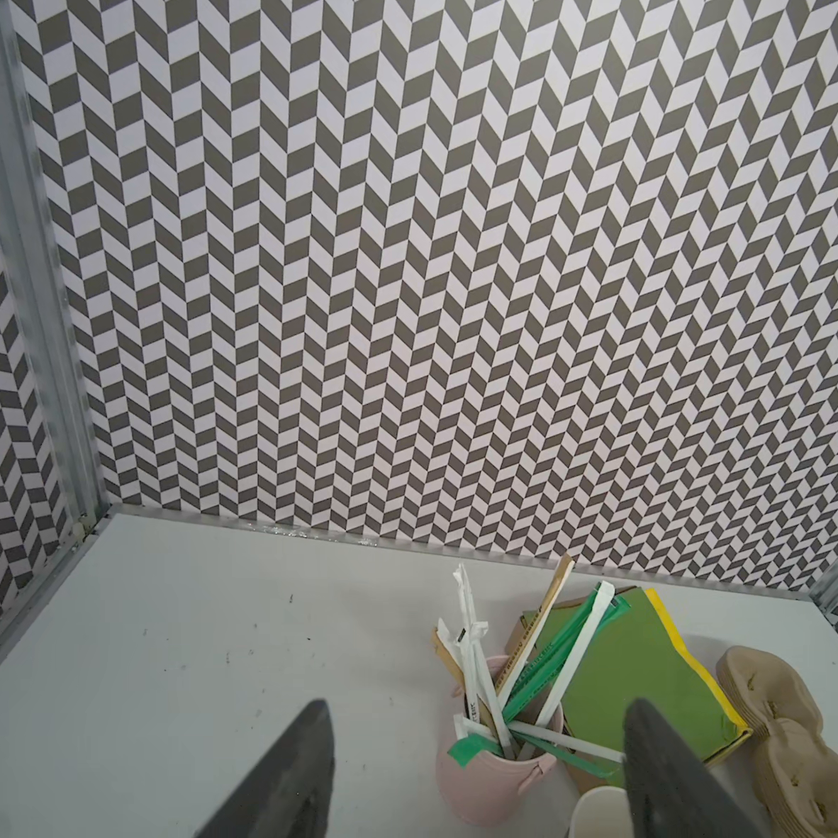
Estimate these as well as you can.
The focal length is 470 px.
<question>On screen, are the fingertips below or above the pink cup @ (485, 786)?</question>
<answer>above</answer>
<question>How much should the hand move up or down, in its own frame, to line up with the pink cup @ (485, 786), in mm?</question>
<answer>340 mm down</answer>
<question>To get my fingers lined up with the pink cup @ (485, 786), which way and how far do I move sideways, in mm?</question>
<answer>22 mm right</answer>
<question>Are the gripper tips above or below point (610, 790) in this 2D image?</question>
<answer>above</answer>
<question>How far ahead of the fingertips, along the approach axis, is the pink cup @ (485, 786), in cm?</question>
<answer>17.7 cm</answer>
